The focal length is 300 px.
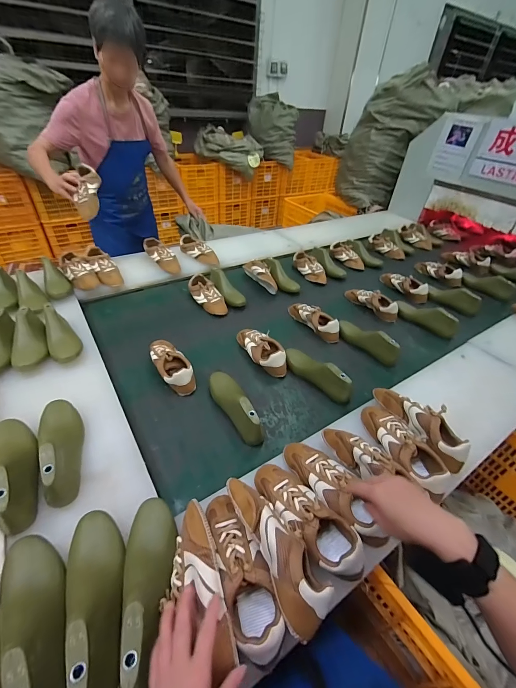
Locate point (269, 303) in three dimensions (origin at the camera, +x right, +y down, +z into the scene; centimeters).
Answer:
(4.6, -16.4, 123.5)

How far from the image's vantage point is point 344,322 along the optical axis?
3.421 feet

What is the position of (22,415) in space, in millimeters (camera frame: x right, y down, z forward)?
(-504, 152, 652)

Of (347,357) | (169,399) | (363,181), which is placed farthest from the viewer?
(363,181)

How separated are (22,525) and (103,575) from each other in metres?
0.179

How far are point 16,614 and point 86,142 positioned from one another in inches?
60.61

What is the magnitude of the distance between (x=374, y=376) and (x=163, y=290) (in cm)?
82.8

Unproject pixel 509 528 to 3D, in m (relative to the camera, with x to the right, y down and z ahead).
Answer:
(0.689, 0.507, 0.835)

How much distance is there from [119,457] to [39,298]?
661 millimetres

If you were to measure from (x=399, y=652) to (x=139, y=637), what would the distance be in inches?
23.64

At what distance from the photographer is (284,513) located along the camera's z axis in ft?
1.688

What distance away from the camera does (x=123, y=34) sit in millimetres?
1048

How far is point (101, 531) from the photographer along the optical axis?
48.3 cm

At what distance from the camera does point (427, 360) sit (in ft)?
3.511

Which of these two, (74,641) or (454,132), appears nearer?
(74,641)

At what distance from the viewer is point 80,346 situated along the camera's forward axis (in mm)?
831

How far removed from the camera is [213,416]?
752mm

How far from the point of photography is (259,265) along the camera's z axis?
4.029ft

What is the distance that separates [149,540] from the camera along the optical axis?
0.464 metres

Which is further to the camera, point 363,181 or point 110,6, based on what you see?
point 363,181

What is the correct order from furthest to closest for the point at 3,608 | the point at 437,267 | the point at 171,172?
the point at 171,172 → the point at 437,267 → the point at 3,608

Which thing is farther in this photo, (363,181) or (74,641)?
(363,181)

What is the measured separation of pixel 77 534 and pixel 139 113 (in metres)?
1.574
